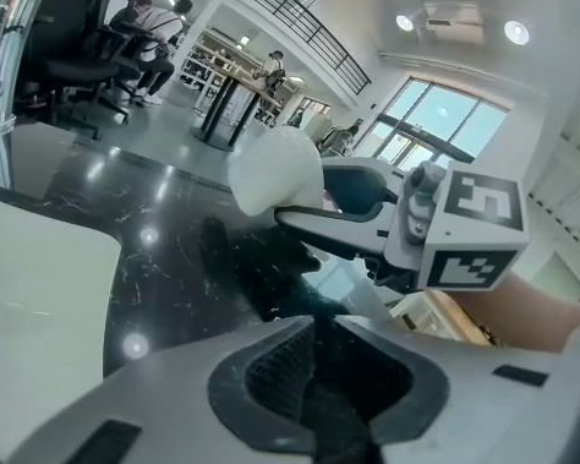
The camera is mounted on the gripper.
Where along the depth axis is the soap dish located at <274, 173>, counting from the camera? No need to be exact.
Estimated at 5 inches.
What is the distance between the camera and pixel <464, 228>? No need to be exact.
Roughly 3 inches from the viewpoint.
How far off is pixel <409, 93> from whoever took this picture? No need to be exact.
146 inches from the camera.
what's the real distance pixel <409, 93> to the soap dish located at <274, 173>
No need to be exact.
~243 inches
Along the viewing direction, how far away is pixel <171, 317>? No need to be exact.
Somewhere near 4 inches.
